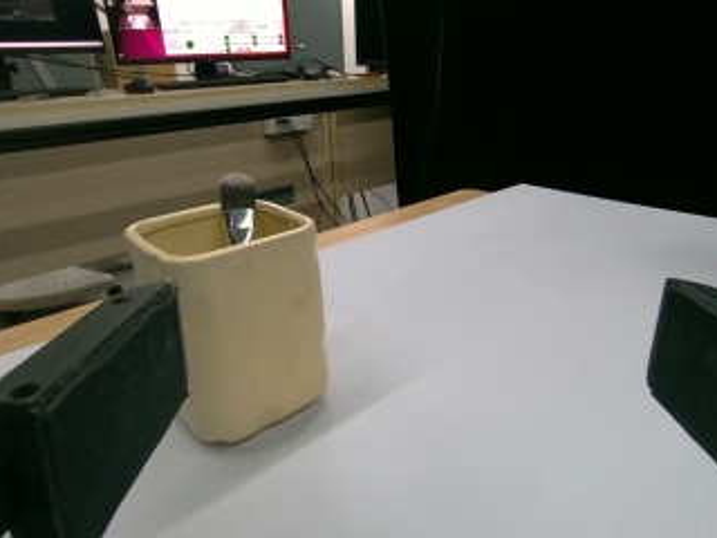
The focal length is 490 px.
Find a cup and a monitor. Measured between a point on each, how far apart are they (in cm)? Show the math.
Cup: at (249, 285), depth ≈ 23.2 cm
Monitor: at (200, 32), depth ≈ 168.0 cm
Offset in the image plane ≈ 97.6 cm
Depth offset = 168.0 − 23.2 = 144.8 cm
Total distance = √(offset in the image plane² + depth offset²) = √(97.6² + 144.8²) = 174.6 cm
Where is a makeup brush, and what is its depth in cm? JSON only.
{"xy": [236, 187], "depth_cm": 28.5}
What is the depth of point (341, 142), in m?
1.757
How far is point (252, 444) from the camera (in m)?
0.260
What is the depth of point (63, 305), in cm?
172.1
